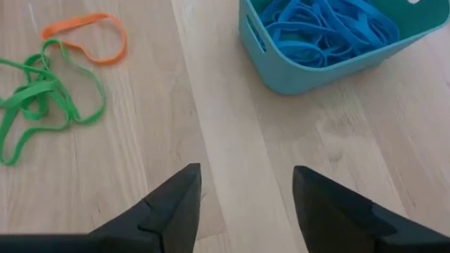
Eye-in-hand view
### How should I move, left or right, to get my gripper in line with the teal basket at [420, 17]?
right

### From the camera's perspective on the wrist, up or down to point at the teal basket?
up

### What forward advance puts the fingertips level with the teal basket? In centimetres, please. Number only.
15.7

